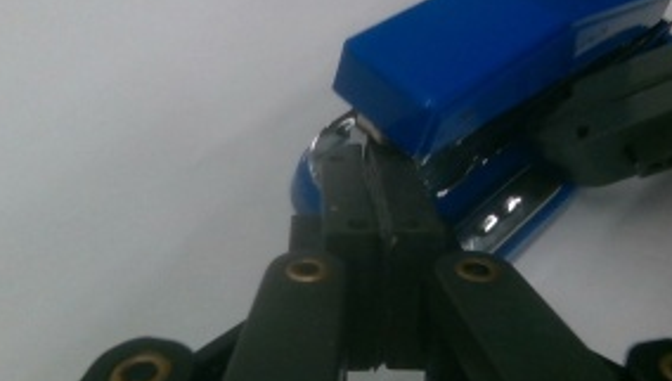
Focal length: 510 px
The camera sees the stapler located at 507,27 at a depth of 10.0 cm.
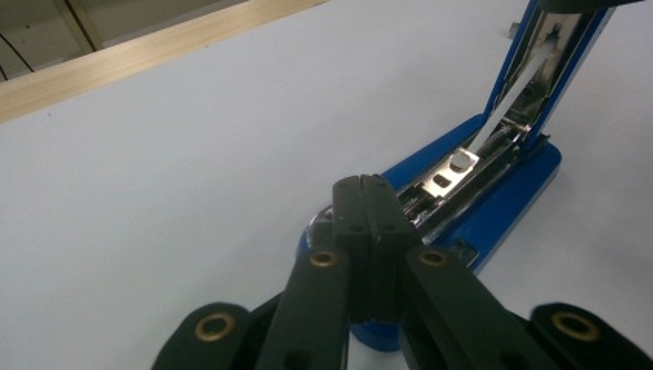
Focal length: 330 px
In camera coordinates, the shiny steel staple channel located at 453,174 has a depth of 12.7 cm.
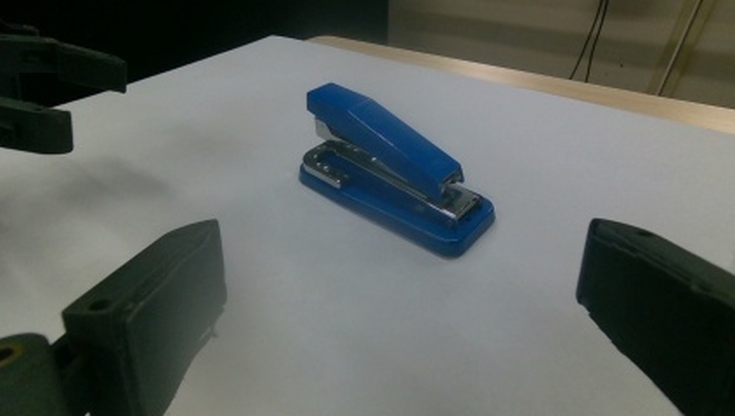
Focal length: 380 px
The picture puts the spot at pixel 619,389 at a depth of 14.5 cm.
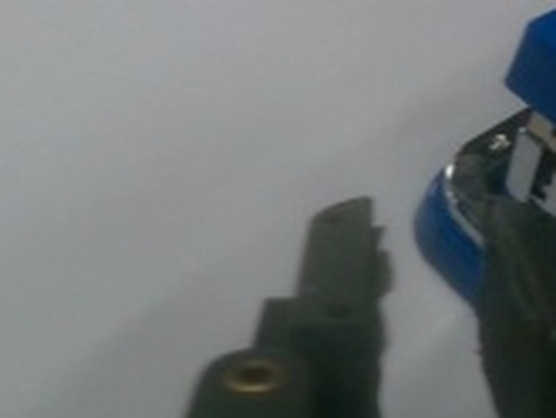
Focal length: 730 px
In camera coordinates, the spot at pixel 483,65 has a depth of 18.6 cm.
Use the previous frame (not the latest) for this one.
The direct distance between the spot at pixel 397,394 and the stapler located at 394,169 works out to 11.7 cm.
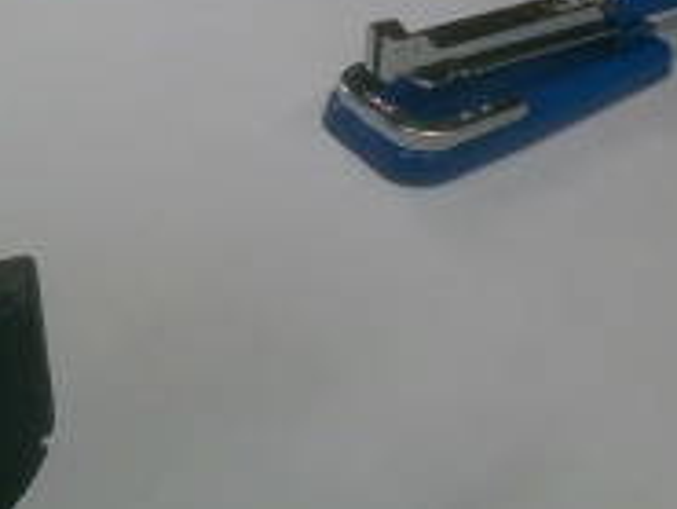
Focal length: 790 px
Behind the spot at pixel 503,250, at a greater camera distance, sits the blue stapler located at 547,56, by 4.8 cm.
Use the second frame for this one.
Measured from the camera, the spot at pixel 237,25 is 32.0 cm away.
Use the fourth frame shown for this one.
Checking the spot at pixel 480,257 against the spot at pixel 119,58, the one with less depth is the spot at pixel 480,257.
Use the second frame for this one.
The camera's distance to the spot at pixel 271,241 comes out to 14.2 cm.
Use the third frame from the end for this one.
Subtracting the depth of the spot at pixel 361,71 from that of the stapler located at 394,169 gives -21.5 cm.
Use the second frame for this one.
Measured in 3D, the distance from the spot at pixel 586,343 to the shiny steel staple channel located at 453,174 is 8.1 cm.
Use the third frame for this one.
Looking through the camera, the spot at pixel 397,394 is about 15.0 cm away.
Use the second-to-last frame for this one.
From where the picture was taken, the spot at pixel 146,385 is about 13.8 cm away.
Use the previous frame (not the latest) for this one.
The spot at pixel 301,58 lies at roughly 19.2 cm from the camera.
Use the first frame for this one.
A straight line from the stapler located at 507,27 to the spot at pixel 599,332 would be 7.6 cm long.
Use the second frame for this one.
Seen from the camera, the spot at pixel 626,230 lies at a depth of 14.5 cm.
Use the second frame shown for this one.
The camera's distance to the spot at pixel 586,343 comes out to 5.2 cm.
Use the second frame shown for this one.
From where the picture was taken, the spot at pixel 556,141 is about 18.2 cm away.
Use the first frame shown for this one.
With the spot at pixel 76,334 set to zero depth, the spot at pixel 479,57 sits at -2.7 cm.
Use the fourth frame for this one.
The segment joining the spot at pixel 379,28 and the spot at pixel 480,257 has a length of 8.4 cm.
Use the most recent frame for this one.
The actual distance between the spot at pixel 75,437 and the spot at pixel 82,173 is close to 10.3 cm.
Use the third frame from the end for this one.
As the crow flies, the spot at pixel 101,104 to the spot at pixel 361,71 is 29.1 cm.
